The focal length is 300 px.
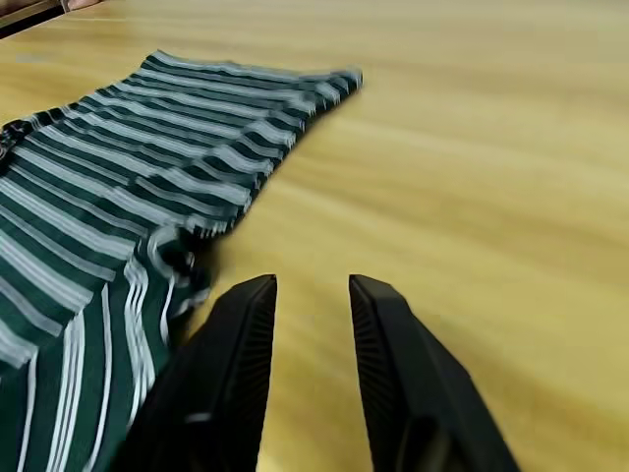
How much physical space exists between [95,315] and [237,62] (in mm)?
313

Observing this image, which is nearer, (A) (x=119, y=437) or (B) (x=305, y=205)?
(A) (x=119, y=437)

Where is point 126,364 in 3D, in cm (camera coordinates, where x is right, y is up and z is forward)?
(-8.5, -5.0, 13.6)

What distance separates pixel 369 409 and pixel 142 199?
210 mm

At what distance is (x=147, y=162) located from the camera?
24.3 cm

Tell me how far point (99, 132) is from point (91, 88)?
0.137 m

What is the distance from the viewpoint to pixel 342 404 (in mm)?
120

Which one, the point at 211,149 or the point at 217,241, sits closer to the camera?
the point at 217,241

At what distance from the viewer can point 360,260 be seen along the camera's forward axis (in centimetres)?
16.0

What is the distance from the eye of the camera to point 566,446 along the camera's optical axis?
10.2 centimetres

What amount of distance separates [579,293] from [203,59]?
428mm

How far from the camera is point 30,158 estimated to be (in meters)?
0.278

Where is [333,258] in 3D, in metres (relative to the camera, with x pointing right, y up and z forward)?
(0.010, -0.002, 0.164)

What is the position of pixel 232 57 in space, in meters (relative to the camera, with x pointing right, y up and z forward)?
(-0.097, 0.232, 0.352)

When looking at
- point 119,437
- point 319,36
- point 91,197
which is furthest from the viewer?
point 319,36

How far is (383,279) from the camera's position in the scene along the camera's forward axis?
0.151 meters

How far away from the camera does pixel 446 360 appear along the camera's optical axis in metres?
0.062

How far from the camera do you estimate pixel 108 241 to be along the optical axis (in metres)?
0.194

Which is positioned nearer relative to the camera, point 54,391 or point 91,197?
point 54,391

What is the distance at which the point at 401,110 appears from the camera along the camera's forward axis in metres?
0.237

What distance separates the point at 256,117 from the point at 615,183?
0.826 feet

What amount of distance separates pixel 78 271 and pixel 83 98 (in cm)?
27.9

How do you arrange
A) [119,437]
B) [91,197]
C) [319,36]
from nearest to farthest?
[119,437] < [91,197] < [319,36]
